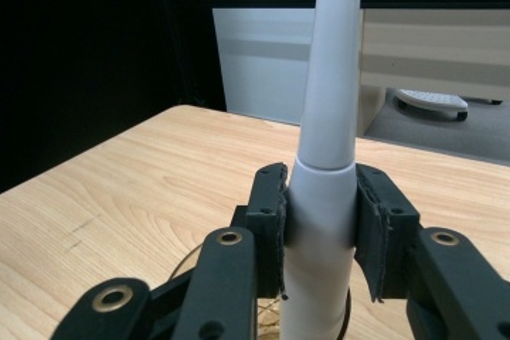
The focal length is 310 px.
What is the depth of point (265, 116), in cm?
163.2
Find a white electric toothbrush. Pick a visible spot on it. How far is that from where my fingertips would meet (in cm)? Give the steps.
Where the fingertips would meet: pixel (315, 193), depth ≈ 11.2 cm
White electric toothbrush: pixel (319, 248), depth ≈ 9.2 cm
Ahead = object depth - fingertip depth = 9.2 - 11.2 = -2.0 cm
Right of the fingertips ≈ 0.0 cm
Down from the fingertips ≈ 1.5 cm
Straight-line distance = sqrt(ahead^2 + right^2 + down^2) = sqrt((-2.0)^2 + 0.0^2 + 1.5^2) = 2.5 cm
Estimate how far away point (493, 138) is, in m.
1.44
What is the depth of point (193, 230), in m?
0.30
